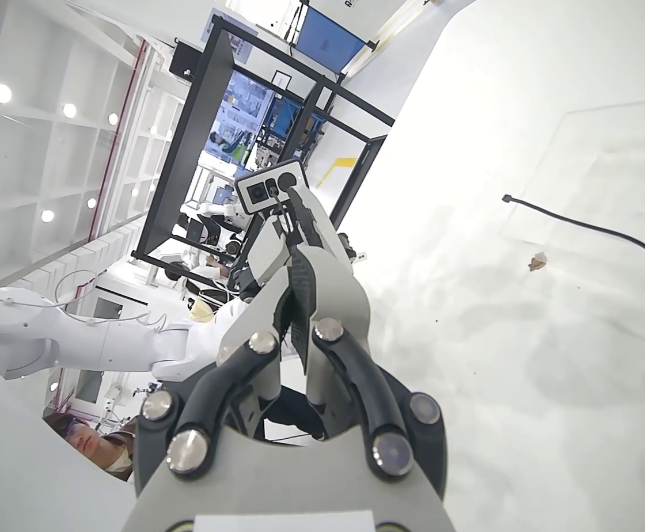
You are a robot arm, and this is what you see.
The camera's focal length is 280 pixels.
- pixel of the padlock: not visible
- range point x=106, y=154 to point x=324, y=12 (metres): 3.65
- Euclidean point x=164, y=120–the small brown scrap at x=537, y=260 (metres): 5.24
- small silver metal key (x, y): small silver metal key not found
